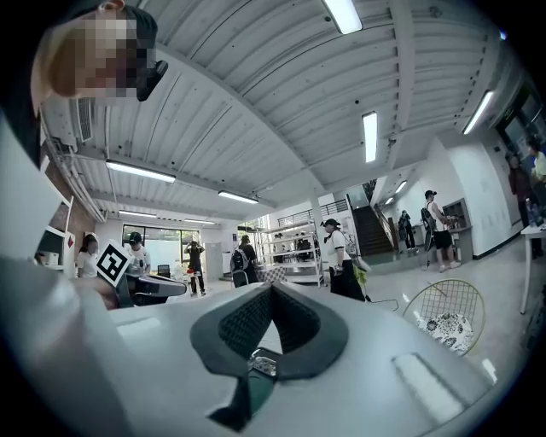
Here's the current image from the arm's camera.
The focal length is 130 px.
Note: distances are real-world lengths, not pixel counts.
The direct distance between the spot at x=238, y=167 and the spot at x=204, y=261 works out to 454.8 cm.
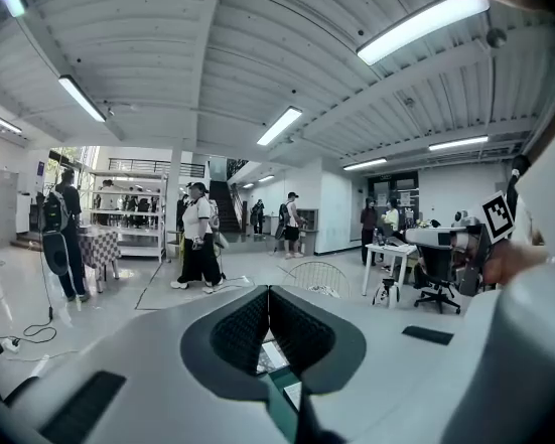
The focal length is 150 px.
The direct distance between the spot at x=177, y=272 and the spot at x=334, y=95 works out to 376.0 cm.
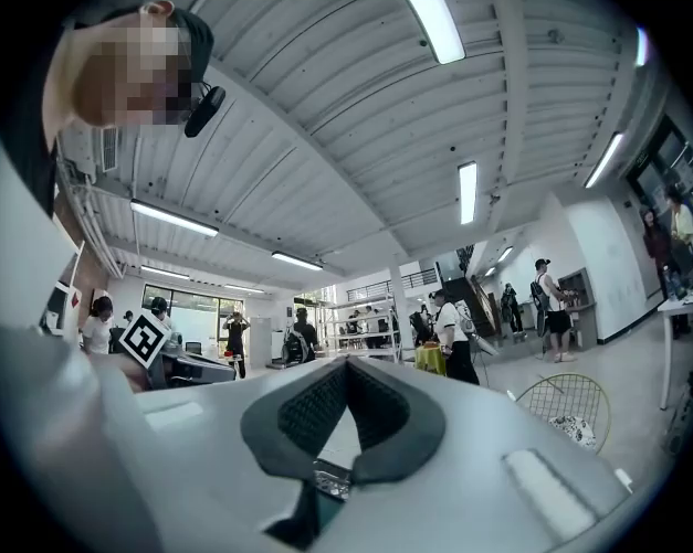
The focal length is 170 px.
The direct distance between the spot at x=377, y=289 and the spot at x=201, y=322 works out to 589.0 cm.
